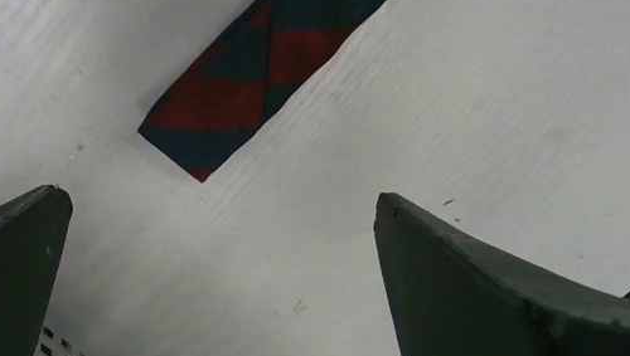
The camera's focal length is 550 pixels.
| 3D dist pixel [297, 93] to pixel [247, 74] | 2.3cm |
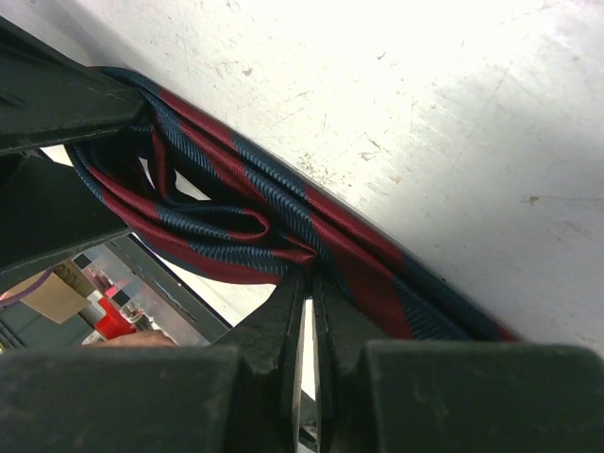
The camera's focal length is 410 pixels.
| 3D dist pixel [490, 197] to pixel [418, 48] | 3.1cm |
